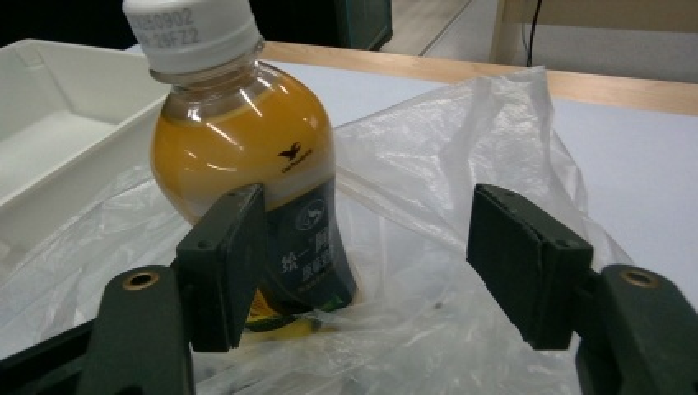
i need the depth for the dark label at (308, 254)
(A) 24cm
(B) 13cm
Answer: (B)
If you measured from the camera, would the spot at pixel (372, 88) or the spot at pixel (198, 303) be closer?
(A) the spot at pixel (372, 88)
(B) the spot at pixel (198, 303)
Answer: (B)
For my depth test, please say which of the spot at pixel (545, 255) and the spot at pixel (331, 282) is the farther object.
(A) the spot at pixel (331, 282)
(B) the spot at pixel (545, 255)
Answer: (A)
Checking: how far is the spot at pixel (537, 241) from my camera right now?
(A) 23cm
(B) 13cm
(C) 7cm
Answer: (C)
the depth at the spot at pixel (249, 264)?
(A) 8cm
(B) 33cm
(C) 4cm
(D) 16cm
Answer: (A)
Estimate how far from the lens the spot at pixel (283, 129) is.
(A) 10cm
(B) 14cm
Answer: (A)
